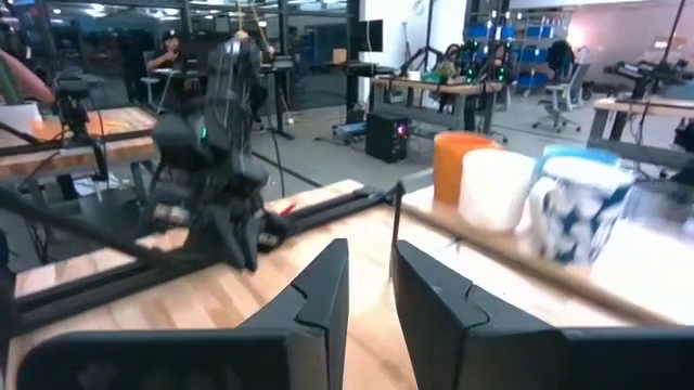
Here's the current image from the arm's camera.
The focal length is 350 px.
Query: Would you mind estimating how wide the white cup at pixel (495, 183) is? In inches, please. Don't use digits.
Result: three inches
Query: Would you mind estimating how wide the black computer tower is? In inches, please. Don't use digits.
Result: eighteen inches
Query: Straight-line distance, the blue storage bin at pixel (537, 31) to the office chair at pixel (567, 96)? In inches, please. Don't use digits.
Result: forty inches
